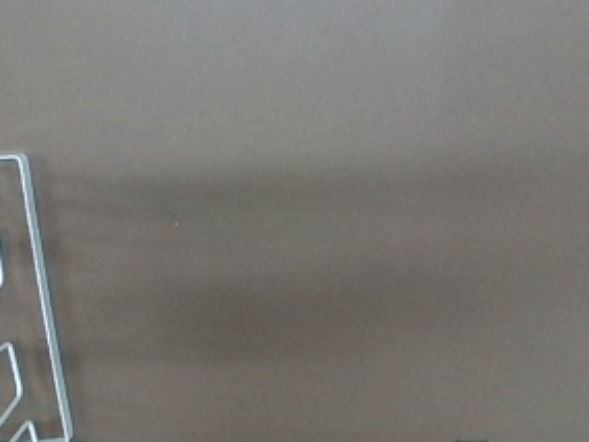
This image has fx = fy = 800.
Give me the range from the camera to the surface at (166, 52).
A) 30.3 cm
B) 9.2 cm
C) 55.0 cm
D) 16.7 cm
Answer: C
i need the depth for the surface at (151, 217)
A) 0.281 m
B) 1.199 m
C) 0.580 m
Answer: C
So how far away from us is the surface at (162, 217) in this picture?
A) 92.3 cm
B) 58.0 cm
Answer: B
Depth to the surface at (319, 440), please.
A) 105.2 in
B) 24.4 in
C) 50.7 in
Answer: B
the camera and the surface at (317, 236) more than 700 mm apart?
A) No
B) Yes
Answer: A
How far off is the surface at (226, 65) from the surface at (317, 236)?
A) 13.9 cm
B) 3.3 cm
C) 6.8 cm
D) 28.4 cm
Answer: A
